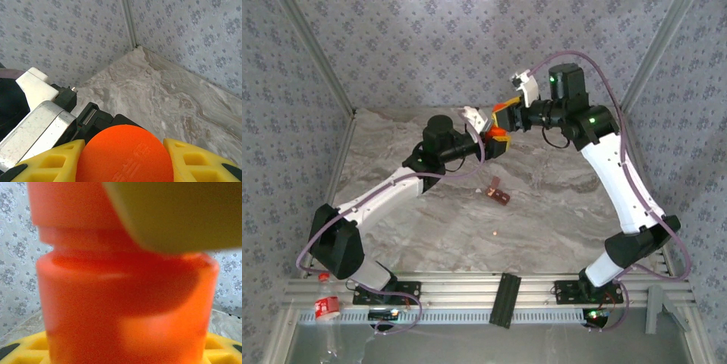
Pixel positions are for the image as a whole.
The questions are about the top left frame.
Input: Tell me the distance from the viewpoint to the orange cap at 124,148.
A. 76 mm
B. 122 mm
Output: A. 76 mm
